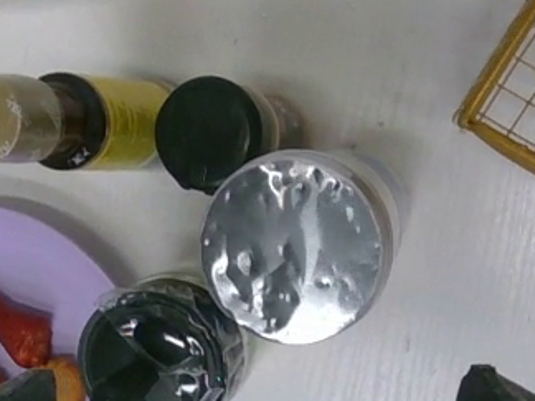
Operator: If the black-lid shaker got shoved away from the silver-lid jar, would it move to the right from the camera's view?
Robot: No.
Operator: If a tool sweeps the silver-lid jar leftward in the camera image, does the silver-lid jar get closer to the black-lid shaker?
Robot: Yes.
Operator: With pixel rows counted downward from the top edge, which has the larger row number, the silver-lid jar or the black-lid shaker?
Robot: The black-lid shaker.
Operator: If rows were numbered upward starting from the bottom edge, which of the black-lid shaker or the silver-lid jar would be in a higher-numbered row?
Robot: The silver-lid jar.
